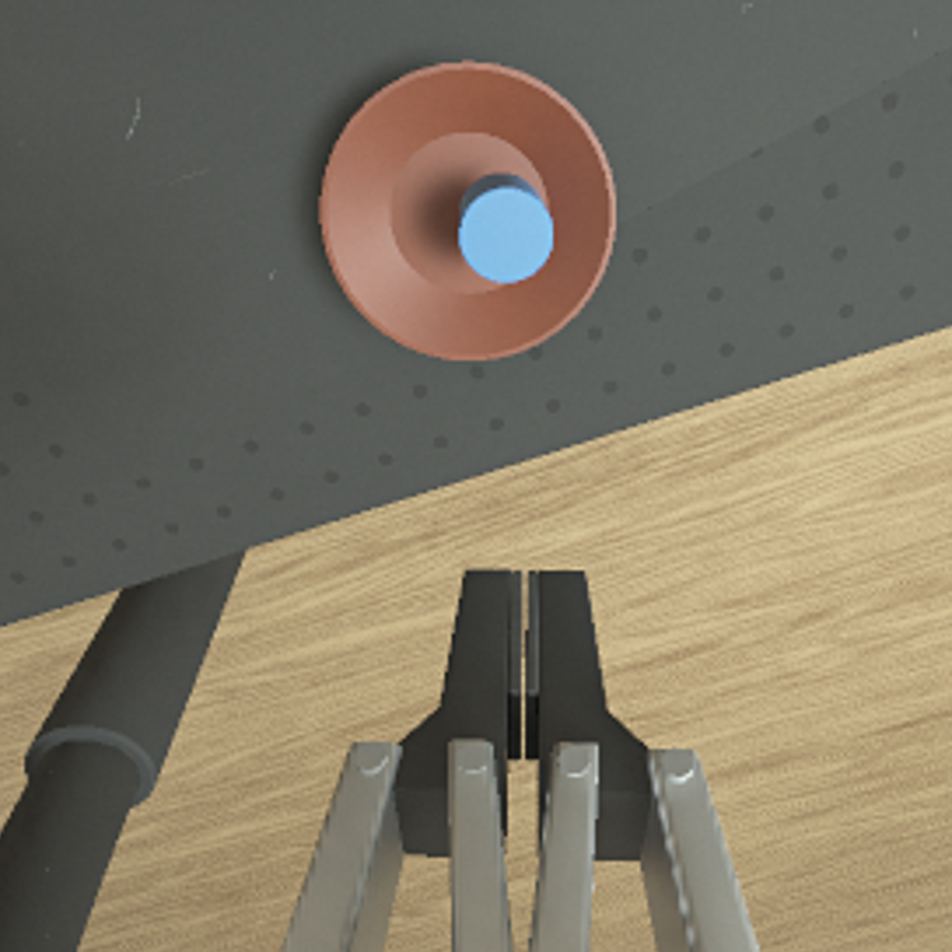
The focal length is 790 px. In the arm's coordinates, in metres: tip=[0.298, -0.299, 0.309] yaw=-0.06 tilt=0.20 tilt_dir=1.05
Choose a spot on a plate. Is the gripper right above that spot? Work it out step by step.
Plate: pixel (421, 190)
Going straight down, the gripper lands at: (479, 263)
Error right in the image: about -0.029 m
Error up in the image: about 0.026 m
Image right, in the arm's axes = (cos(yaw), sin(yaw)) = (cos(-0.06), sin(-0.06)) = (0.998, -0.060)
Image up, in the arm's axes = (-sin(yaw), cos(yaw)) = (0.060, 0.998)
Move = error right * image right + error up * image up = -0.029 * (0.998, -0.060) + 0.026 * (0.060, 0.998) = (-0.027, 0.028) m
Target = tip + move = (0.298, -0.299) + (-0.027, 0.028) = (0.271, -0.271) m
Length of the move = sqrt((-0.027)^2 + 0.028^2) = 0.039 m
Lined up (within 0.02 m)? 0.039 >= 0.02, so no
